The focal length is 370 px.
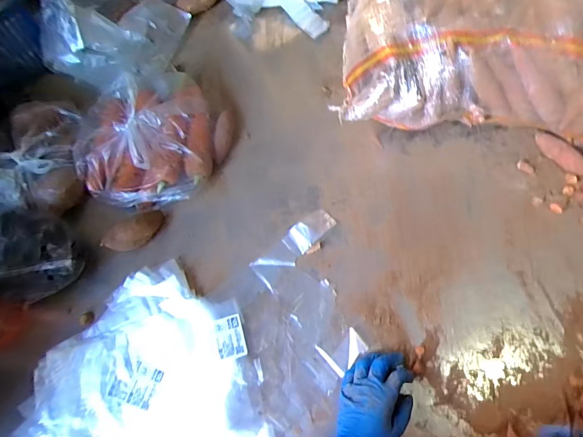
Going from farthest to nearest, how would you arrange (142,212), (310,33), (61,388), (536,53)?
(310,33), (142,212), (61,388), (536,53)

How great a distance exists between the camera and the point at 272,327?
54.3cm

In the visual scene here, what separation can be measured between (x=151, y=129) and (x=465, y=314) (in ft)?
1.830

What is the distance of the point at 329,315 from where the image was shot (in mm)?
547

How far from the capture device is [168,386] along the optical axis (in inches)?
20.59

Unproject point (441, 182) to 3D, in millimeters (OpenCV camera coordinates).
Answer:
(251, -61, 601)

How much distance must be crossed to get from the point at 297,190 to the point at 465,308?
322 millimetres

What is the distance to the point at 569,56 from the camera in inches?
18.08

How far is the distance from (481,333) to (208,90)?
2.014 feet

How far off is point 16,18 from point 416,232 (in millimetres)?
756

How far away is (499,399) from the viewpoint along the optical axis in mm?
485

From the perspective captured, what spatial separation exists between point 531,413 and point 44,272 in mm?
670

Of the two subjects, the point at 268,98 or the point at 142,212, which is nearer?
the point at 142,212

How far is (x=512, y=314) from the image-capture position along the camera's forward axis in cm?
52.3

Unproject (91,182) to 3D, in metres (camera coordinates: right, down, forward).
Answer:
(-0.308, -0.056, 0.619)

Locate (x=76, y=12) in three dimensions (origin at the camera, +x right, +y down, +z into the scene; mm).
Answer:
(-362, -352, 681)

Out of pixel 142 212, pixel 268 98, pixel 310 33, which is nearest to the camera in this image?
pixel 142 212

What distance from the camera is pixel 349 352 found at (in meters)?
0.521

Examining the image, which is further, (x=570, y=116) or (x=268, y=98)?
(x=268, y=98)

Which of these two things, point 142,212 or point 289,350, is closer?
point 289,350

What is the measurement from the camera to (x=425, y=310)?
21.08 inches

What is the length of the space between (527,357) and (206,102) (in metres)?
0.645

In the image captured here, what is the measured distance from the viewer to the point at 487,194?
59.0cm
